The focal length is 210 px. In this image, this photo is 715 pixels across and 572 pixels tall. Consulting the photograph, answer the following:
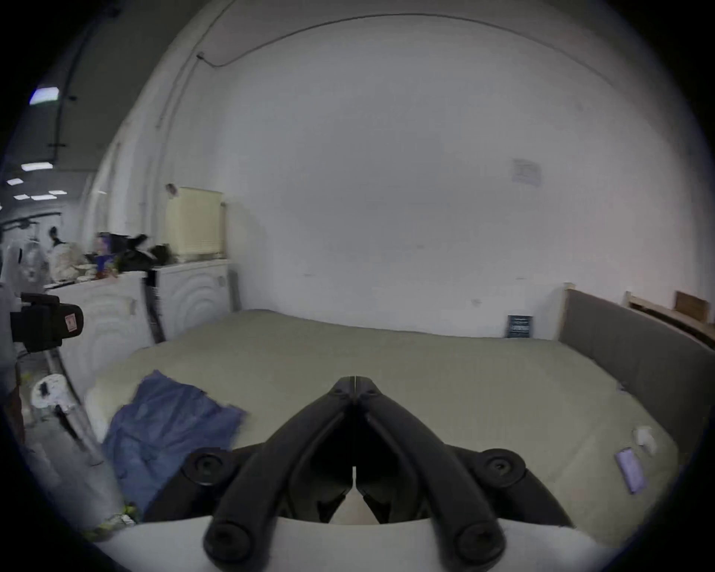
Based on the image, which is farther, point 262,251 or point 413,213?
point 262,251

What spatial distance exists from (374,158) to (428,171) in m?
0.312

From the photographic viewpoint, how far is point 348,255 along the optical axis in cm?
118.2

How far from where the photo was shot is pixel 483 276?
1.012m

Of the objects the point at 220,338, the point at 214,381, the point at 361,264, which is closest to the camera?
the point at 214,381

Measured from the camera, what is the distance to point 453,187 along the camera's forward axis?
3.214 ft

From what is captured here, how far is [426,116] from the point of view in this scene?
933 millimetres

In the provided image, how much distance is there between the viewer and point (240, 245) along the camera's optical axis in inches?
54.04

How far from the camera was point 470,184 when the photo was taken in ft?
3.120

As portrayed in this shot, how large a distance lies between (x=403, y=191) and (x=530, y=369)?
1051 millimetres

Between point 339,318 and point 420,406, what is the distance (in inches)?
31.38

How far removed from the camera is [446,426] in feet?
1.412

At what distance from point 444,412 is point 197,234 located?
1581mm

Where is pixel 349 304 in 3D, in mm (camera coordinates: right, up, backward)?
(-45, -101, -1221)

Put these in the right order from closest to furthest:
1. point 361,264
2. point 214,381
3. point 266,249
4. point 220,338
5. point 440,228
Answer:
point 214,381, point 220,338, point 440,228, point 361,264, point 266,249

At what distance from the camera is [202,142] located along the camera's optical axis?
131.9 cm

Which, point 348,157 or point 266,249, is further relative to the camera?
point 266,249

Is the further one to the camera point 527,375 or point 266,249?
point 266,249

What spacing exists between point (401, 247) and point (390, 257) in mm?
79

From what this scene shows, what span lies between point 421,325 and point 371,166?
0.936 meters

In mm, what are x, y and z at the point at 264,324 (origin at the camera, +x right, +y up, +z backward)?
(-519, -210, -1104)

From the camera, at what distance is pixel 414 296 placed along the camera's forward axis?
3.684 feet

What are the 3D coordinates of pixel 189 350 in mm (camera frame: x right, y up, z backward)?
(-715, -272, -687)
